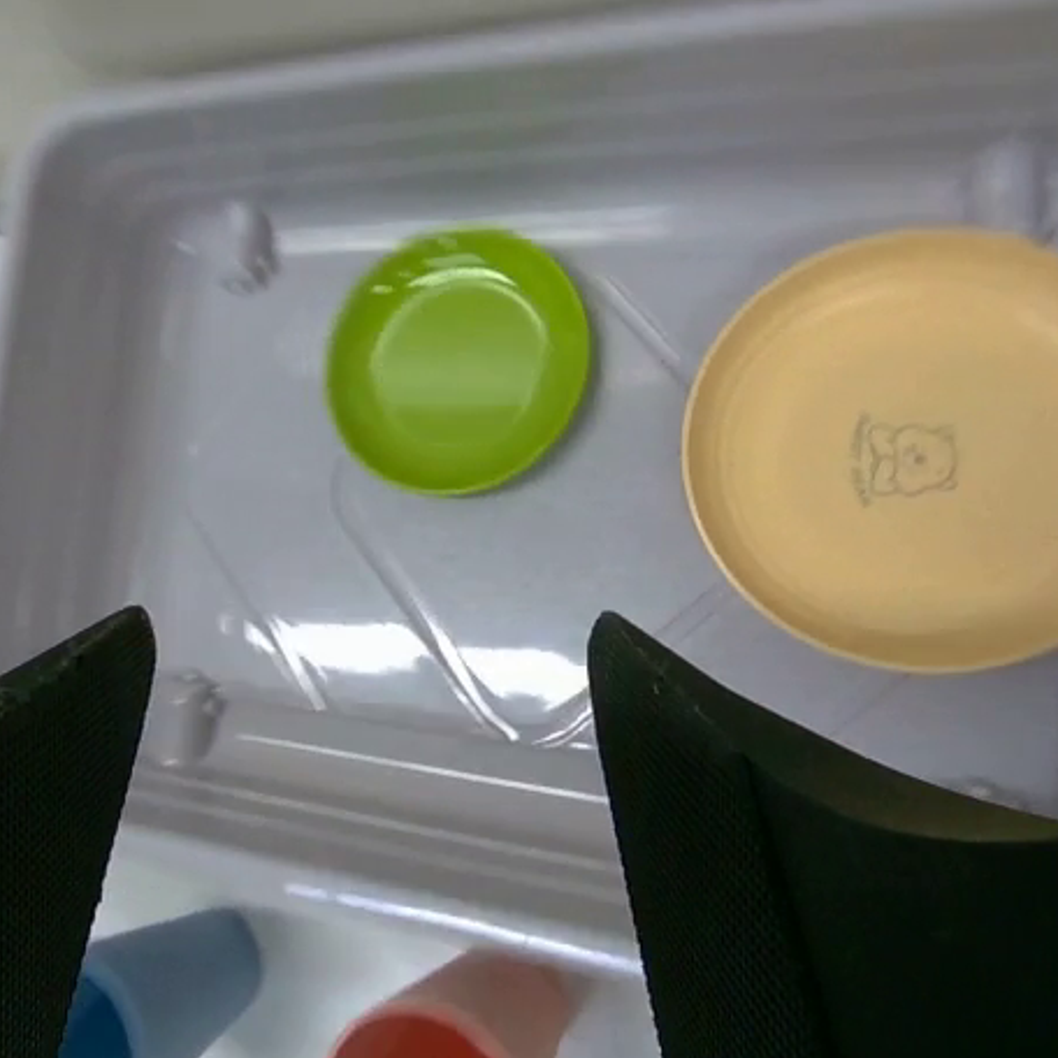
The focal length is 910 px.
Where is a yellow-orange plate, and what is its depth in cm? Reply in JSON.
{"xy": [906, 425], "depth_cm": 42.1}
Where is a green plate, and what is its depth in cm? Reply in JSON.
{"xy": [458, 367], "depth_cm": 50.8}
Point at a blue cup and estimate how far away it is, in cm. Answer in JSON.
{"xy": [163, 987], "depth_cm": 42.7}
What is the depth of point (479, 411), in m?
0.499
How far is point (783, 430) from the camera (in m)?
0.439
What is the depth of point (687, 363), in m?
0.465
